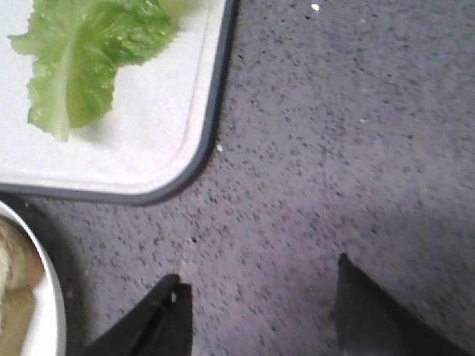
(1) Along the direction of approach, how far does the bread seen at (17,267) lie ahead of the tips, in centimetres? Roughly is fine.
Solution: 9 centimetres.
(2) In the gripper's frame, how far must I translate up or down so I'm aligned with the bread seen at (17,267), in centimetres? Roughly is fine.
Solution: Down by 4 centimetres.
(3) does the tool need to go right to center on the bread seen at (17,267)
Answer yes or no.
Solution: No.
